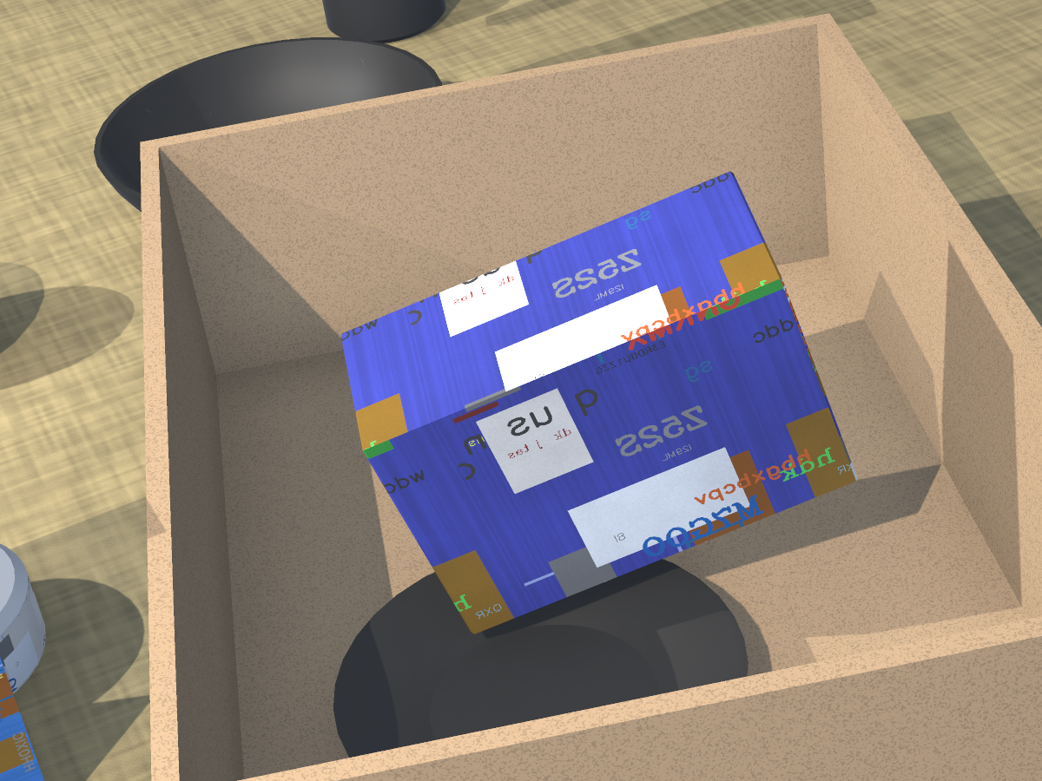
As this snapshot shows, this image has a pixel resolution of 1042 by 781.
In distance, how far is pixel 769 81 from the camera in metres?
0.922

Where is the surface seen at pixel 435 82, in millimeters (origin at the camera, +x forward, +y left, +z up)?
(1067, 43, 155)

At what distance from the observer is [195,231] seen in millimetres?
919

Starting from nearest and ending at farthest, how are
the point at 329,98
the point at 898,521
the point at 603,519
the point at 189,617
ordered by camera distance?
the point at 189,617 → the point at 603,519 → the point at 898,521 → the point at 329,98

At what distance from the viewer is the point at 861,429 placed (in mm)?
867

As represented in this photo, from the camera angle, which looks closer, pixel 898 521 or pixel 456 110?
pixel 898 521

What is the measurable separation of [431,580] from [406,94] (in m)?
0.226

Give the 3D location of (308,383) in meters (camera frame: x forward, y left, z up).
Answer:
(0.946, 0.094, 0.003)

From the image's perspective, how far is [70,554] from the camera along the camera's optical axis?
2.857 ft

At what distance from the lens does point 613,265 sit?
0.731m

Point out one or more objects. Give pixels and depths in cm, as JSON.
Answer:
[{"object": "box", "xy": [596, 405], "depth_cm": 71.6}]

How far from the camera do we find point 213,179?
2.975ft

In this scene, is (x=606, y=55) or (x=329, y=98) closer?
(x=606, y=55)

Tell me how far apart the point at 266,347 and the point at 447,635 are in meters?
0.224

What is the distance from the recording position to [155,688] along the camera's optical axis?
24.21 inches

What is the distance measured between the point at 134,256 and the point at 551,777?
546 millimetres

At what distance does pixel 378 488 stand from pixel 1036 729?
0.343 meters

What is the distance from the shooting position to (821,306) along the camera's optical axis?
0.944 metres
